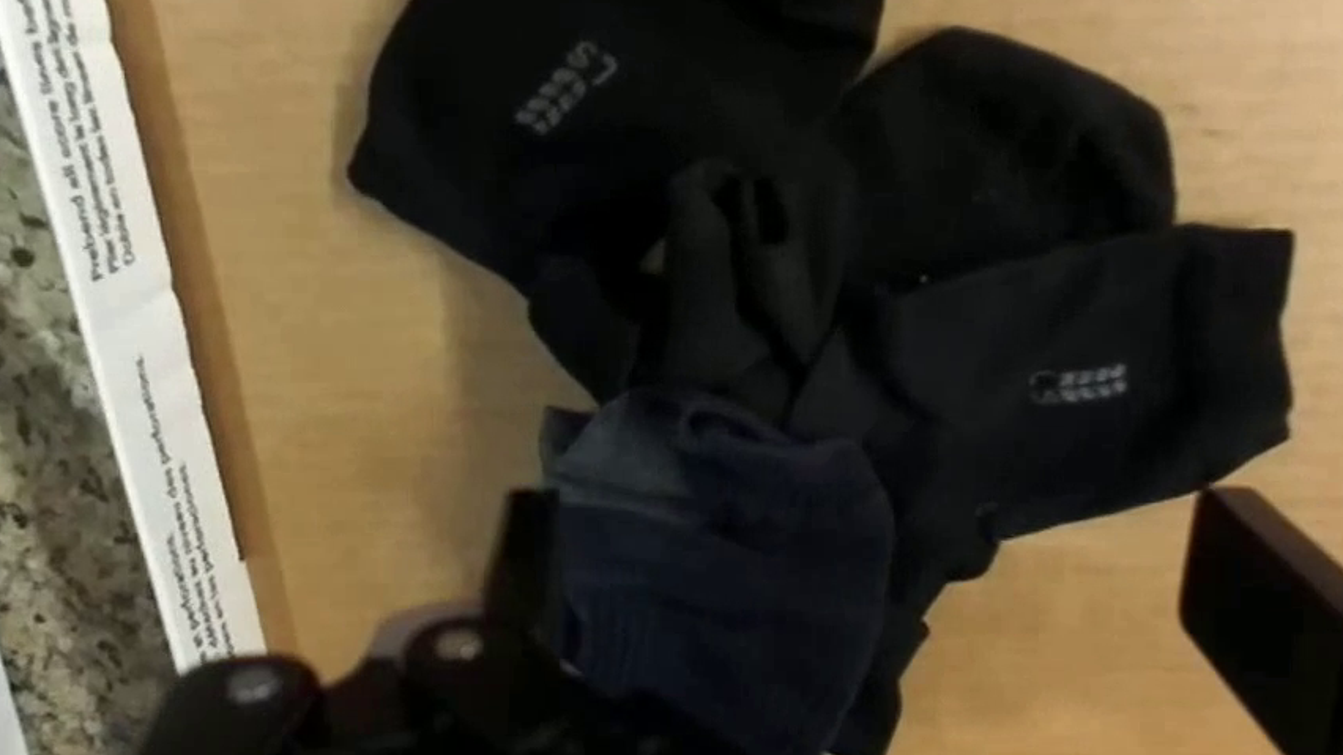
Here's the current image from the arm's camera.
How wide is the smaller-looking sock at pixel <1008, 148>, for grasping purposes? ~6.4 centimetres
